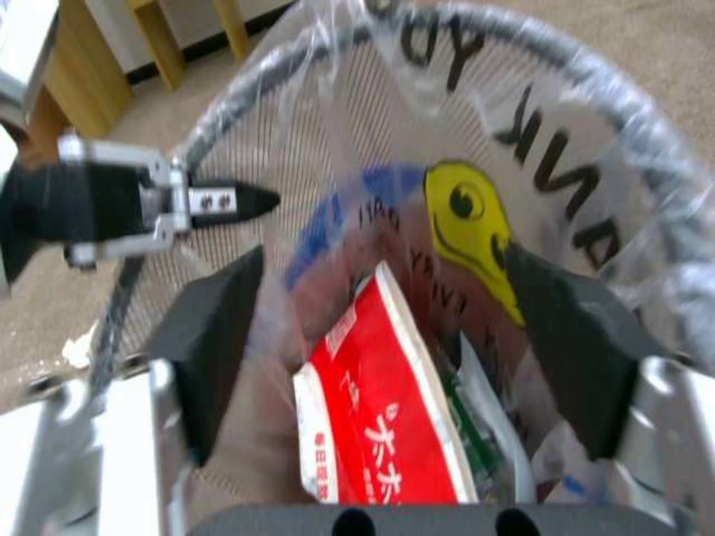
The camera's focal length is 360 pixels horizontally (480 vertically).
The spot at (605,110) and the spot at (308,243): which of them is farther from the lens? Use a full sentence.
Out of the spot at (605,110) and the spot at (308,243), the one further from the camera is the spot at (308,243).

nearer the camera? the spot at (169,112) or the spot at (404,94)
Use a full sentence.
Comparing how far the spot at (169,112) and the spot at (404,94) are from the camera, the nearer is the spot at (404,94).

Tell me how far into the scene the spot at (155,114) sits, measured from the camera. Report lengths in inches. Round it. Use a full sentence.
The estimated depth of the spot at (155,114) from the camera is 58in.

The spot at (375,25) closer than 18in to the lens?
Yes

